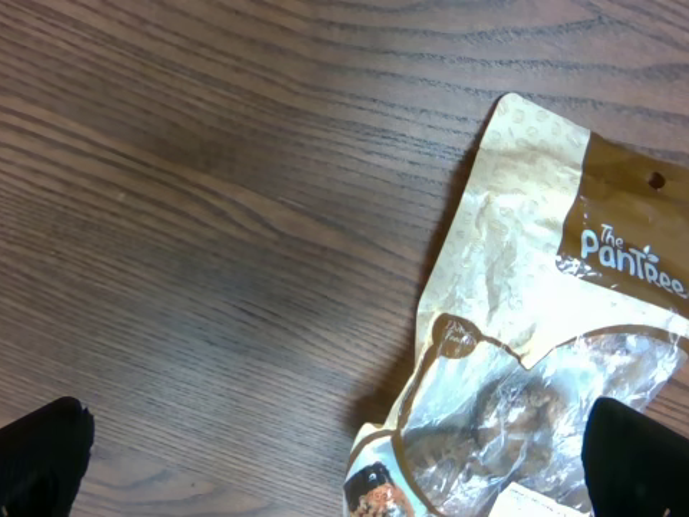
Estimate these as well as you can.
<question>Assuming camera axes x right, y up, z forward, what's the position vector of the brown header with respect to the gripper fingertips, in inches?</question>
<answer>(5.2, 1.9, 4.0)</answer>
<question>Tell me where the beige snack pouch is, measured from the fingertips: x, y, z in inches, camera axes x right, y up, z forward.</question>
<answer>(4.6, 1.3, 3.9)</answer>
